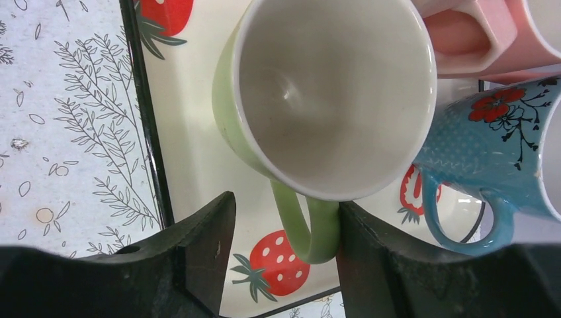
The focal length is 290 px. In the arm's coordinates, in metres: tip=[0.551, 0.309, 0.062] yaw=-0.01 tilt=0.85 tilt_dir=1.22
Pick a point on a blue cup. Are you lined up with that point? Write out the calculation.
Blue cup: at (489, 133)
Where the gripper would land if it went straight down: (281, 197)
Gap right in the image ≈ 0.113 m
Gap up in the image ≈ 0.032 m
Image right, in the arm's axes = (cos(yaw), sin(yaw)) = (cos(-0.01), sin(-0.01)) = (1.000, -0.010)
Image up, in the arm's axes = (-sin(yaw), cos(yaw)) = (0.010, 1.000)
Move = gap right × image right + gap up × image up = 0.113 × (1.000, -0.010) + 0.032 × (0.010, 1.000) = (0.113, 0.031) m
Goal = tip + move = (0.551, 0.309) + (0.113, 0.031) = (0.664, 0.340) m
Distance to move = √(0.113² + 0.031²) = 0.117 m
Lined up (within 0.02 m)? 0.117 ≥ 0.02, so no
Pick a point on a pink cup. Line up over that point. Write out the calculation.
Pink cup: at (476, 32)
Where the gripper would land if it went straight down: (281, 197)
Gap right in the image ≈ 0.086 m
Gap up in the image ≈ 0.080 m
Image right, in the arm's axes = (cos(yaw), sin(yaw)) = (cos(-0.01), sin(-0.01)) = (1.000, -0.010)
Image up, in the arm's axes = (-sin(yaw), cos(yaw)) = (0.010, 1.000)
Move = gap right × image right + gap up × image up = 0.086 × (1.000, -0.010) + 0.080 × (0.010, 1.000) = (0.087, 0.079) m
Goal = tip + move = (0.551, 0.309) + (0.087, 0.079) = (0.638, 0.388) m
Distance to move = √(0.087² + 0.079²) = 0.118 m
Lined up already (within 0.02 m)? 0.118 ≥ 0.02, so no
